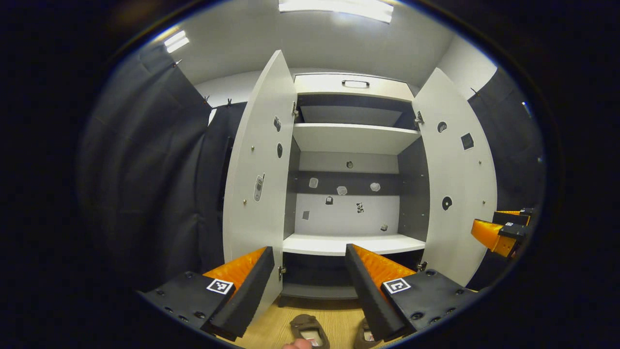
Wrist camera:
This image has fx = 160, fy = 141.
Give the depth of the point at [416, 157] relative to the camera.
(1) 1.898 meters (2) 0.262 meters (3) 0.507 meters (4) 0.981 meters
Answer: 3
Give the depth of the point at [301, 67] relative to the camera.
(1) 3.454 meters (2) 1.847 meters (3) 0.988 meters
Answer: 2
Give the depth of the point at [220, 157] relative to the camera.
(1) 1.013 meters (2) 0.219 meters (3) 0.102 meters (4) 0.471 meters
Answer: 1
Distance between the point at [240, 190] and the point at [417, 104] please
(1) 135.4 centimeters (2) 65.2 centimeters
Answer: 2
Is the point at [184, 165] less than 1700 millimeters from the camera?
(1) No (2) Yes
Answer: 2
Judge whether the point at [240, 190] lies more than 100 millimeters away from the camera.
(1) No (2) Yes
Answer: 2
